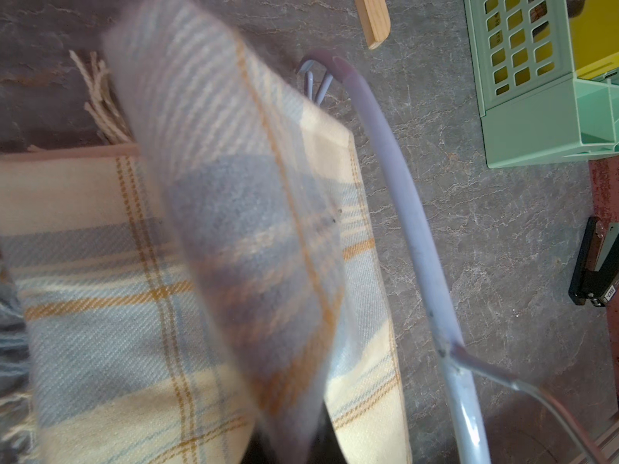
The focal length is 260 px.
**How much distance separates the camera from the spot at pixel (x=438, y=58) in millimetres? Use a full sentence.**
Along the camera's viewing axis, the spot at pixel (x=438, y=58) is 330 millimeters out.

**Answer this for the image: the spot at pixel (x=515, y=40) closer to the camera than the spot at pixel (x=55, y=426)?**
No

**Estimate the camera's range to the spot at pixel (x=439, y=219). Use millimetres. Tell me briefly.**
The depth at the spot at pixel (x=439, y=219) is 316 millimeters.

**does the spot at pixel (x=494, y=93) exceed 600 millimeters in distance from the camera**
No

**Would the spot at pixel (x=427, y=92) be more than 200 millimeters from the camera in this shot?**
Yes

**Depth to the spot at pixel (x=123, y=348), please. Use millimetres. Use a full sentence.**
The camera's distance to the spot at pixel (x=123, y=348) comes out to 117 millimeters.

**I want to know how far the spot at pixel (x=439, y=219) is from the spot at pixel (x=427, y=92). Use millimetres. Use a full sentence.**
Going straight from the spot at pixel (x=439, y=219) to the spot at pixel (x=427, y=92) covers 140 millimeters.

